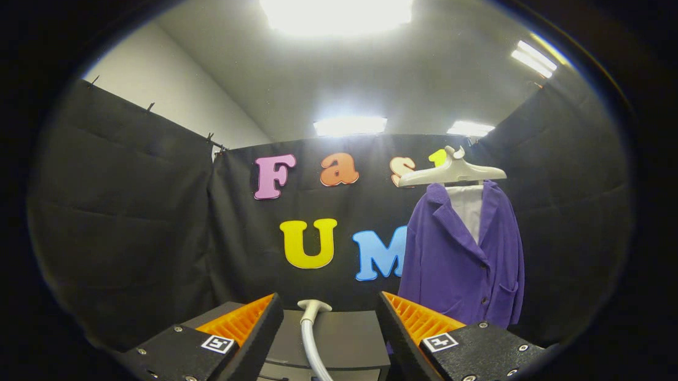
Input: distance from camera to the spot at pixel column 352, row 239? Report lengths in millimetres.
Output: Around 1068 mm.
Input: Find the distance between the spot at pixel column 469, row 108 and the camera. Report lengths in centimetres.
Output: 246 cm or so.
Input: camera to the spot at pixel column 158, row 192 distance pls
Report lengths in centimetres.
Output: 73 cm or so.
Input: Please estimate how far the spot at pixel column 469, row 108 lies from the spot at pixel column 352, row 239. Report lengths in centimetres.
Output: Roughly 306 cm in a straight line.
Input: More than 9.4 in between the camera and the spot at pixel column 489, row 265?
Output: yes
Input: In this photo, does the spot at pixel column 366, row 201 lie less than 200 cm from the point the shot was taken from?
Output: yes
